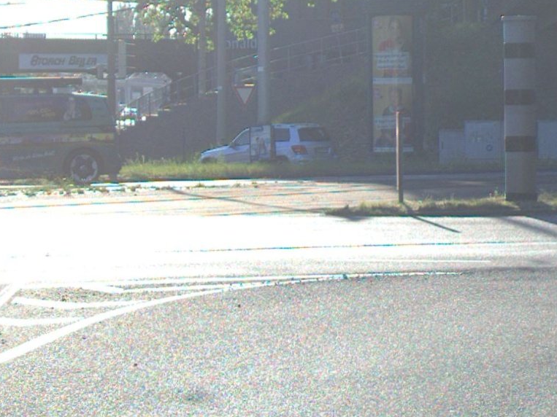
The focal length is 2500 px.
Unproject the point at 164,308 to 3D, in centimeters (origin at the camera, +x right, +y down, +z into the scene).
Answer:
(-84, 72, 1838)

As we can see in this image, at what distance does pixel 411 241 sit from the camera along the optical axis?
1039 inches

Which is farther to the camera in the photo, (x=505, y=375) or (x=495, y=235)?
(x=495, y=235)

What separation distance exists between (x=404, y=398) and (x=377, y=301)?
6.03 meters

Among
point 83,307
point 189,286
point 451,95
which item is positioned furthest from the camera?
point 451,95

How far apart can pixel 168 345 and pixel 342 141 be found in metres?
56.2

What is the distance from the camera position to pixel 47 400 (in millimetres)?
12804

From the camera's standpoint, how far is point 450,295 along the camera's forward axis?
1945 centimetres

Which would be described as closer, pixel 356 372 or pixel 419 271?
pixel 356 372

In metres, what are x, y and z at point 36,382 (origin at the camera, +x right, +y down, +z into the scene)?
(-1.30, 0.93, 13.47)

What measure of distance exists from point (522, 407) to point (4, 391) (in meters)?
2.70

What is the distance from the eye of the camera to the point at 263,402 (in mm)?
12802

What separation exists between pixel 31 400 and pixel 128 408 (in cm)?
66

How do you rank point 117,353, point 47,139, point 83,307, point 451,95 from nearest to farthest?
point 117,353 → point 83,307 → point 47,139 → point 451,95

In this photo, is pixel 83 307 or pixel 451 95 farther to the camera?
pixel 451 95

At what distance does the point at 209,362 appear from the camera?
14749mm

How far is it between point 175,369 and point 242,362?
512 mm

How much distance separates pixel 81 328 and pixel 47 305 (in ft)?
6.37

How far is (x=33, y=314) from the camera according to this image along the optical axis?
17988 millimetres

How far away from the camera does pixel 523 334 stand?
1639 centimetres

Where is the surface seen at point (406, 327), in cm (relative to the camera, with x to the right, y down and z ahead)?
(87, 80, 1686)

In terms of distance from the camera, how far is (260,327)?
16.8m

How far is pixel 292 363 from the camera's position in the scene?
14.8 meters
